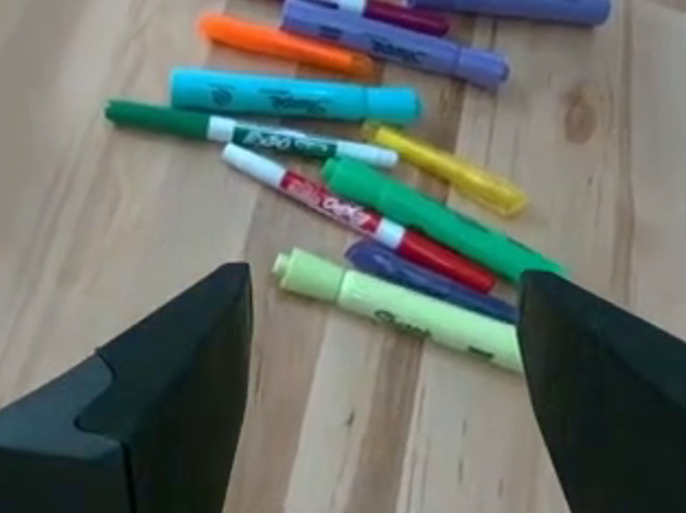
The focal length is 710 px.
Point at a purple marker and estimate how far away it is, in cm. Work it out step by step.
Location: (386, 42)
Edges: (283, 14), (508, 74)
Apparent size = √((508 − 283)² + (74 − 14)²) = 233 px
Real size ≈ 12.0 cm
Depth = focal length × real size / apparent size = 710 × 12.0 / 233 = 36.6 cm
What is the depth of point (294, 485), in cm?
28.1
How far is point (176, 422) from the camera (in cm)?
6.7
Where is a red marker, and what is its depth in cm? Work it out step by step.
Location: (415, 248)
Edges: (224, 147), (490, 286)
Apparent size = √((490 − 224)² + (286 − 147)²) = 300 px
Real size ≈ 13.7 cm
Depth = focal length × real size / apparent size = 710 × 13.7 / 300 = 32.4 cm
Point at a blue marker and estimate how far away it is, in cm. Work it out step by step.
Location: (226, 90)
Edges: (173, 87), (419, 108)
Apparent size = √((419 − 173)² + (108 − 87)²) = 247 px
Real size ≈ 11.8 cm
Depth = focal length × real size / apparent size = 710 × 11.8 / 247 = 33.9 cm
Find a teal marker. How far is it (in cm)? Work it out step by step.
Location: (128, 112)
Edges: (105, 110), (395, 158)
Apparent size = √((395 − 105)² + (158 − 110)²) = 294 px
Real size ≈ 13.7 cm
Depth = focal length × real size / apparent size = 710 × 13.7 / 294 = 33.1 cm
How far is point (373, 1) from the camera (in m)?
0.377
